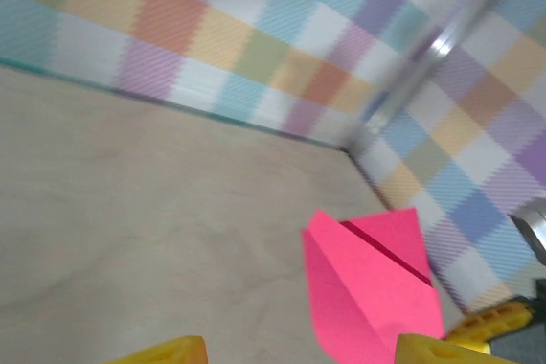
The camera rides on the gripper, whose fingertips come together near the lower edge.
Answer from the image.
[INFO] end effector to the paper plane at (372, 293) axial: 14.3cm
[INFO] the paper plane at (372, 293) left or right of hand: Right
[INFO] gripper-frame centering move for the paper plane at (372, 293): 5.2cm to the right, 9.3cm down
